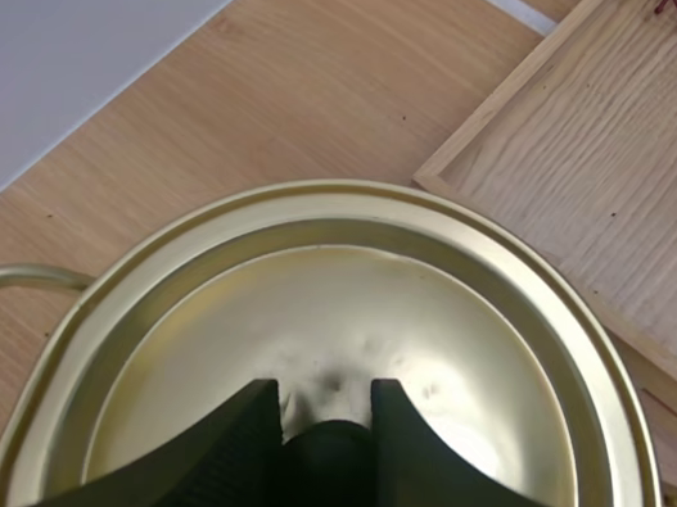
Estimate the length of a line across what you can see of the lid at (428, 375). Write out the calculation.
Physical size ≈ 16.0 cm
Opposite edges: (53, 335), (635, 398)
Size in pixels = sqrt((635 - 53)^2 + (398 - 335)^2) = 585 px
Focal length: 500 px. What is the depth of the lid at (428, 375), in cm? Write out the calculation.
Distance from the camera = focal length * physical size / size in pixels = 500 * 16.0 / 585 = 13.7 cm
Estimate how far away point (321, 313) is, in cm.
14.4
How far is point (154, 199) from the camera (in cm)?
23.0
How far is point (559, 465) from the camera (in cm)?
13.7
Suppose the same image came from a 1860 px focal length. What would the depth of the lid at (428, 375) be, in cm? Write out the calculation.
Distance from the camera = focal length * physical size / size in pixels = 1860 * 16.0 / 585 = 50.9 cm
